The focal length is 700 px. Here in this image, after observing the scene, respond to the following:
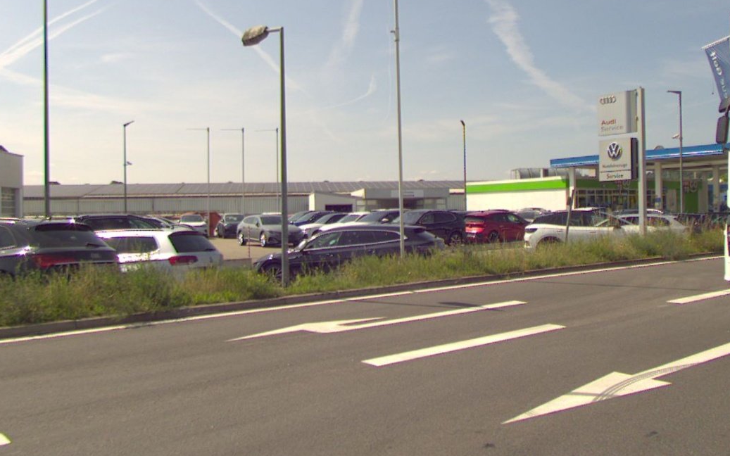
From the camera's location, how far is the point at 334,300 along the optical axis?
1037 cm

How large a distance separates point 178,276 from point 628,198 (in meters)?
59.9

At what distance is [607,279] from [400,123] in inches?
194

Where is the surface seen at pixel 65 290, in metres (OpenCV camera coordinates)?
(-3.71, 0.74, 8.57)

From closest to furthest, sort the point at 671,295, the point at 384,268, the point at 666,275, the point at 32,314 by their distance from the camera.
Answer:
the point at 32,314 → the point at 671,295 → the point at 384,268 → the point at 666,275

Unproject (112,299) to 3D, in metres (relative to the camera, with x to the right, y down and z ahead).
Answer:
(-3.20, 0.87, 8.80)

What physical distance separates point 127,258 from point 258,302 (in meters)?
2.01

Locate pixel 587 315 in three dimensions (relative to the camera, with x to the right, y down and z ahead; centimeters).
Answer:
(287, 108, 913)

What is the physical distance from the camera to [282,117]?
10.9m

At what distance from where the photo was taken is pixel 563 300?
10.5 meters

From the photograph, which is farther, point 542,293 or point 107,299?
point 542,293

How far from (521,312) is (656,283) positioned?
4.49m

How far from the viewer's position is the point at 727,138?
35.1 ft

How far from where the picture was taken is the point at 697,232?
2059 centimetres

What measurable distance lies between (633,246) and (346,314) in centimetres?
1066

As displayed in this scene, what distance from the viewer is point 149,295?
8911mm

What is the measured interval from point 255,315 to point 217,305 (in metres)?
0.72

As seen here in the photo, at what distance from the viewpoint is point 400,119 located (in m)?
14.1

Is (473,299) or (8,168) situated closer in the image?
(473,299)

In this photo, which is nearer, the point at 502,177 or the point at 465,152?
the point at 465,152

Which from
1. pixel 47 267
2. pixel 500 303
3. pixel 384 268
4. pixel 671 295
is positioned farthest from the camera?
pixel 384 268

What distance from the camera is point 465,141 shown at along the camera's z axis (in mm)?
54952

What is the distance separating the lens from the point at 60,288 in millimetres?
8522
